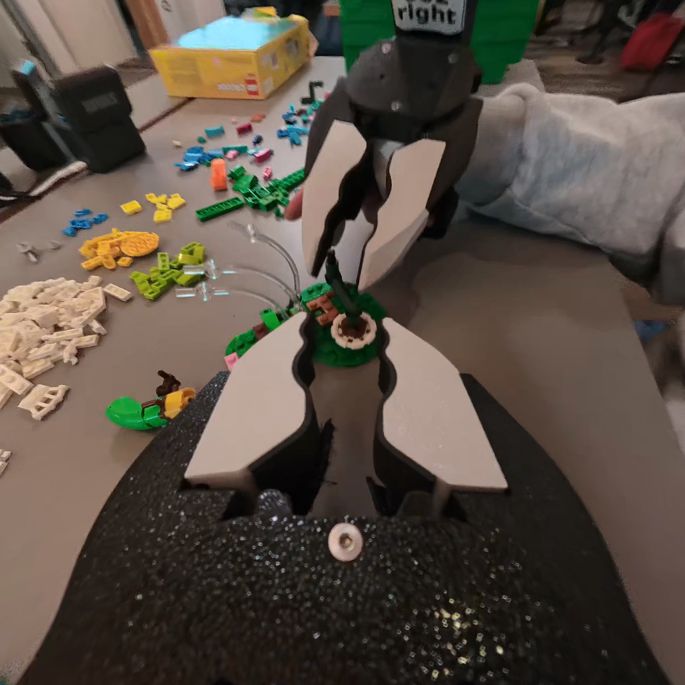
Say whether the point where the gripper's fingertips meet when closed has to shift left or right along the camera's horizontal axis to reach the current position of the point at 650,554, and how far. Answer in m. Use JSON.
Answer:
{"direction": "right", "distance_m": 0.135}

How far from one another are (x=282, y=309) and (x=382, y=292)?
0.257 ft

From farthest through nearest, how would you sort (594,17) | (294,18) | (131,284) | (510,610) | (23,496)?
1. (594,17)
2. (294,18)
3. (131,284)
4. (23,496)
5. (510,610)

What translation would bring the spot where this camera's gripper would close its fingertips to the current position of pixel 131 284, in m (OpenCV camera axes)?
(-0.178, -0.039, 0.098)

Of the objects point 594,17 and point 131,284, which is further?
point 594,17

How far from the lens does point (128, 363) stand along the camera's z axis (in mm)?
196

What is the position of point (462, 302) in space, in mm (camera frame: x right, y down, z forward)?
(90, -30, 216)

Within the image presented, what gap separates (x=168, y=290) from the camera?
9.27 inches

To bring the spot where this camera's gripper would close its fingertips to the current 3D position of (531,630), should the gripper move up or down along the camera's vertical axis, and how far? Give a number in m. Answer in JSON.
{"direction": "down", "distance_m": 0.051}

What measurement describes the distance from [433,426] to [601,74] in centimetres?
427.5

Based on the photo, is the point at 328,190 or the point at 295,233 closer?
the point at 328,190

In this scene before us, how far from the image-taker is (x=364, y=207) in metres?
0.226

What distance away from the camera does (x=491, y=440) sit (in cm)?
7.2

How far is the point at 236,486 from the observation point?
2.44 inches

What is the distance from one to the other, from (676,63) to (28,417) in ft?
15.469

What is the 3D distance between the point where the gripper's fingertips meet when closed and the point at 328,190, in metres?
0.080

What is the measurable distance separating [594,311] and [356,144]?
0.651 ft

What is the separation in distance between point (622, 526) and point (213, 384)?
188 mm

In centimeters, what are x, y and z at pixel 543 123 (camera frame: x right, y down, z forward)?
(14.5, -15.7, 20.6)

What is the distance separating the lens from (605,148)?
197 mm

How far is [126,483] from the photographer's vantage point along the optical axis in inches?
2.41

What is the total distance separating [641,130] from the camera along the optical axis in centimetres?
19.4

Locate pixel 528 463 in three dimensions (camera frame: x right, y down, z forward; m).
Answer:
(0.043, 0.028, 0.067)

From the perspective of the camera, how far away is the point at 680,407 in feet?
0.563

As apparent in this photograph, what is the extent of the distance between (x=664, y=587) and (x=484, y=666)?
0.154 metres

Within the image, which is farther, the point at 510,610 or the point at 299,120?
the point at 299,120

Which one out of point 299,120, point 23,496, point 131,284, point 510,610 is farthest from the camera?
point 299,120
